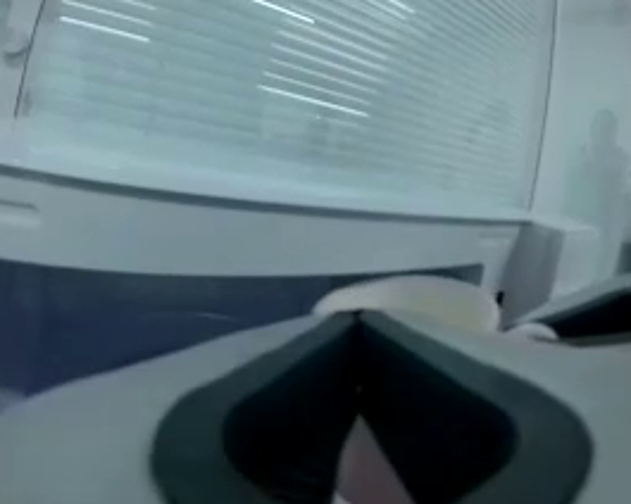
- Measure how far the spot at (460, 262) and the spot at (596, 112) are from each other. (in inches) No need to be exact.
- About 53 in
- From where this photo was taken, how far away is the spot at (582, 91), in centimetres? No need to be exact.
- About 97 cm
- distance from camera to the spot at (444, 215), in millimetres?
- About 229 mm
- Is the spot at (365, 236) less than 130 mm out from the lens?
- No
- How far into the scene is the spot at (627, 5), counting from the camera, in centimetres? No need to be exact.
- About 112 cm
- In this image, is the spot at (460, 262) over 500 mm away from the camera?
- No
